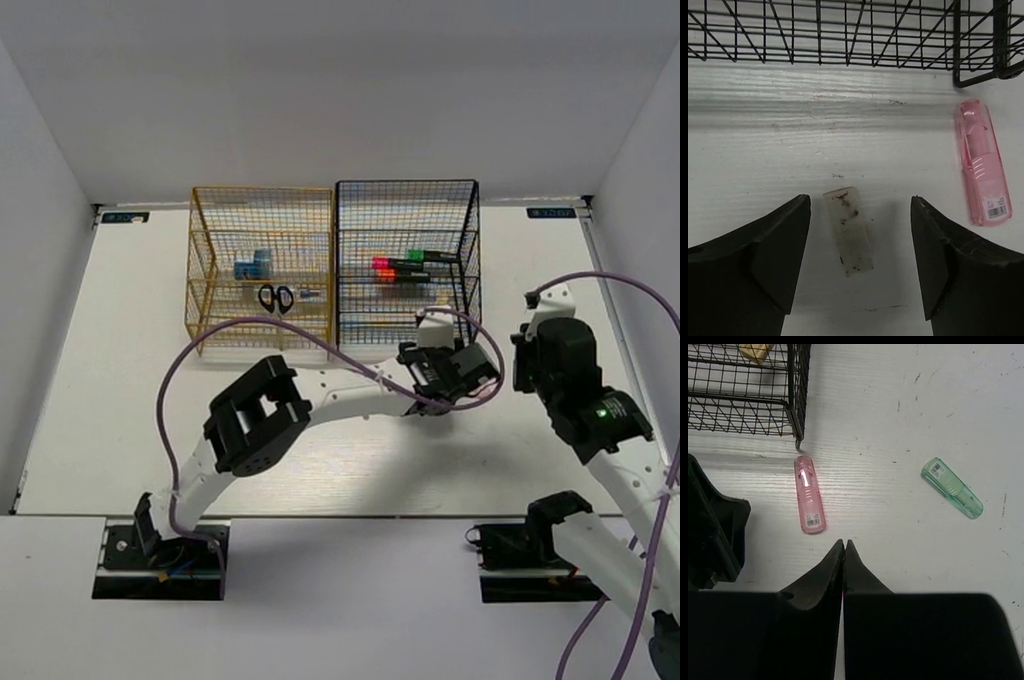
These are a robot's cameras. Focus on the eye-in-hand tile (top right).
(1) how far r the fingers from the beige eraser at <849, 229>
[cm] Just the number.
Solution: 3.2
